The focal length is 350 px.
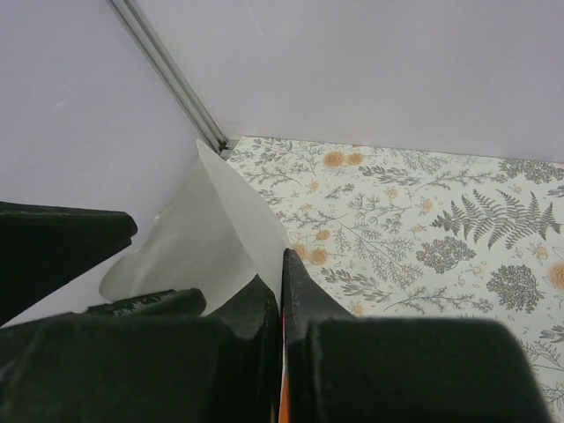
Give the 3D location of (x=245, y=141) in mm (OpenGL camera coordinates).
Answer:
(-88, 163, -762)

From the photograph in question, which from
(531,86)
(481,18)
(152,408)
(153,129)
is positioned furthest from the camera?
(153,129)

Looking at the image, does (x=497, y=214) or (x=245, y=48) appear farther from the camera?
(x=245, y=48)

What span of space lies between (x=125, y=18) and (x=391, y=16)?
43.3cm

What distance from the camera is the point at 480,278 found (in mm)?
444

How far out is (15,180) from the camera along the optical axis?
0.489 meters

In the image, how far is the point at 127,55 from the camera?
59.4 cm

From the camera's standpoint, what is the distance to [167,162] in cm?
71.3

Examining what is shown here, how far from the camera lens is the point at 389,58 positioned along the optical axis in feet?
1.528

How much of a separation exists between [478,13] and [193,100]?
1.724 feet

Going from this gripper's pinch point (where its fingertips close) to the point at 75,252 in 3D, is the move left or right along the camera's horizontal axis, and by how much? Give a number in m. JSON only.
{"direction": "left", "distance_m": 0.079}

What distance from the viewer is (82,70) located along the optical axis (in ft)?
1.759

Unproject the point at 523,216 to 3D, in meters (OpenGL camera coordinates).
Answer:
(0.327, -0.002, -0.470)

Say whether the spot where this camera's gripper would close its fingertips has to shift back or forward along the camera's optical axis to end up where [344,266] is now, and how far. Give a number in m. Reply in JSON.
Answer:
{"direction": "forward", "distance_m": 0.369}

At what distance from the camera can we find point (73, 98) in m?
0.534

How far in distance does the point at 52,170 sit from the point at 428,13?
1.861 feet

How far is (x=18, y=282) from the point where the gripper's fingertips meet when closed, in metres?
0.097

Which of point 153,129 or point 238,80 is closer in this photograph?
point 238,80

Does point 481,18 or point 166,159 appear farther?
point 166,159

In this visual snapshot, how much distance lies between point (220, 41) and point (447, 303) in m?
0.520

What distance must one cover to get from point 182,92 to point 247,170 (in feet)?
0.660

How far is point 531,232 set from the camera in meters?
0.455

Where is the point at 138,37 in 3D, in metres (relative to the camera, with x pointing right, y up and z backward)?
(-0.255, 0.309, -0.594)

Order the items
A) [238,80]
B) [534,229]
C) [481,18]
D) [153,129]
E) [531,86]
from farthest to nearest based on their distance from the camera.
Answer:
[153,129]
[238,80]
[534,229]
[531,86]
[481,18]

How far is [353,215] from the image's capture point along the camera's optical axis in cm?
56.2

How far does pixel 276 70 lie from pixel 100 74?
29.0 cm

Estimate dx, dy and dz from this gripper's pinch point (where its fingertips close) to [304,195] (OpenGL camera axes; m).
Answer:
(0.036, 0.055, -0.471)
